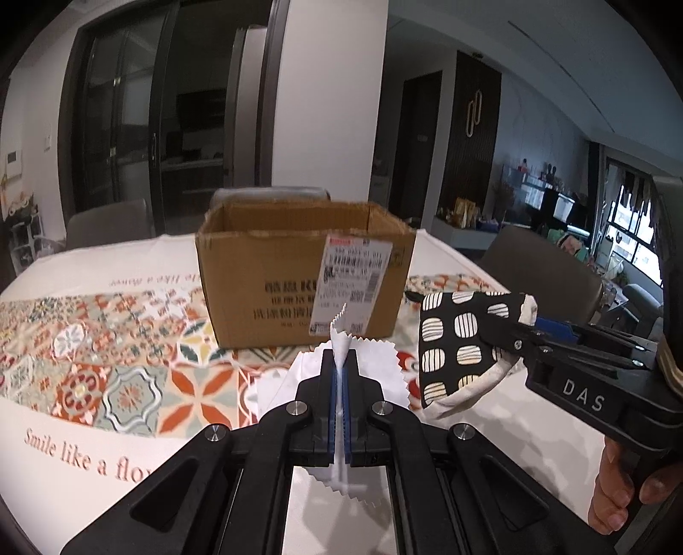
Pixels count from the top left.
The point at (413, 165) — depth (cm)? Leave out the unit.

293.9

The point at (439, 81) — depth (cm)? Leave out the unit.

204.6

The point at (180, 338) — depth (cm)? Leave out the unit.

30.9

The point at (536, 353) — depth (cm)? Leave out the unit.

8.8

